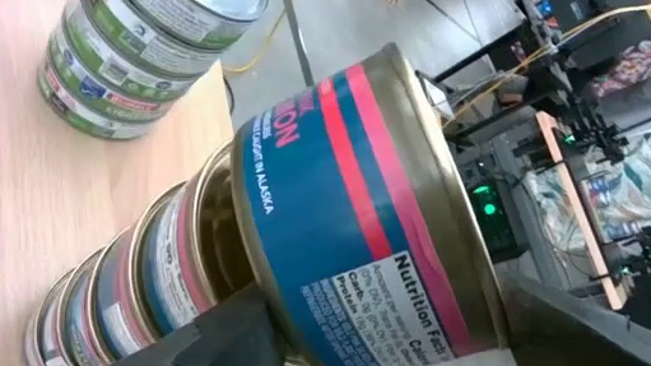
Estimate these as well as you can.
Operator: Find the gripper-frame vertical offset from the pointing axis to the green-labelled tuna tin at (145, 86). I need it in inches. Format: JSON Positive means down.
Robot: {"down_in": -1.7}
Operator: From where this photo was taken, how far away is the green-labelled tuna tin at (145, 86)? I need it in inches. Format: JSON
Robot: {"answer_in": 10.3}
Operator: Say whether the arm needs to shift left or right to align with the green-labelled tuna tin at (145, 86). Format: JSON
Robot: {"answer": "left"}
